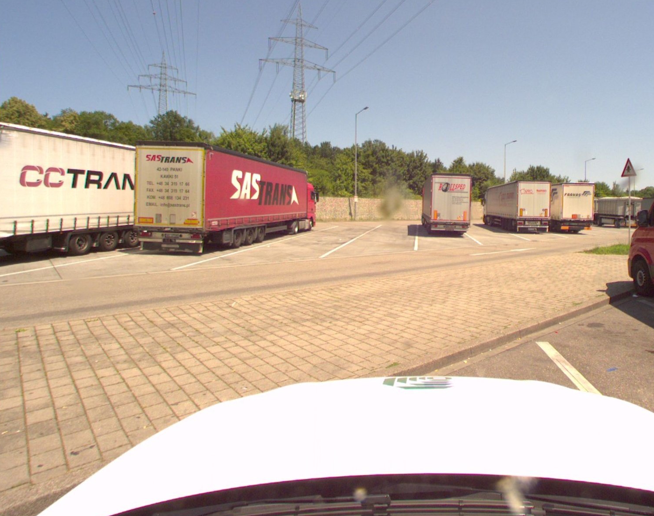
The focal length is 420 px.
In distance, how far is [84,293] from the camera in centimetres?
972

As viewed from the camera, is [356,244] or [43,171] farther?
[356,244]

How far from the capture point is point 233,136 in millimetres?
45537

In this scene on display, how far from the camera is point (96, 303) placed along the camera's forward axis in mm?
8315

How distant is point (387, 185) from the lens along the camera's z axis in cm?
5516

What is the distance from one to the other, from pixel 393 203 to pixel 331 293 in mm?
45814

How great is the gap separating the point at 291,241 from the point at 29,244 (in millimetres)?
10378

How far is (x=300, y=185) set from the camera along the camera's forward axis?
90.4 ft

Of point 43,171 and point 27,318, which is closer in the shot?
point 27,318

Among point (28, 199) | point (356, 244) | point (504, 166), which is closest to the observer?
point (28, 199)

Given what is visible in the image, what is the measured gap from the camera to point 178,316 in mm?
6461

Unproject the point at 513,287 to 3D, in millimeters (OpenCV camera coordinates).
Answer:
(3670, 586, 7844)

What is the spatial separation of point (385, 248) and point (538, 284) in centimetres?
1121

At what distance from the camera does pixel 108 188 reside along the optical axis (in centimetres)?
1755

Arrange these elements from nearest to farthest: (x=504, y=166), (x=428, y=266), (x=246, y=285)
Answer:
(x=246, y=285) < (x=428, y=266) < (x=504, y=166)

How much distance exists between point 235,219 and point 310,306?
12.6 m

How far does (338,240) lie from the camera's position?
23007mm

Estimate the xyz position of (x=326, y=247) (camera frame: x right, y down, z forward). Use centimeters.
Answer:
(13, -52, 1990)

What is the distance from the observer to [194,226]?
53.6ft

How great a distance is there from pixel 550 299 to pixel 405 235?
21238 mm

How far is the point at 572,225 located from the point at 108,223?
30682mm

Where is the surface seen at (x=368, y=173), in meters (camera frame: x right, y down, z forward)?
(5.51, -10.56, 53.09)

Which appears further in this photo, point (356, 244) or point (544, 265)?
point (356, 244)
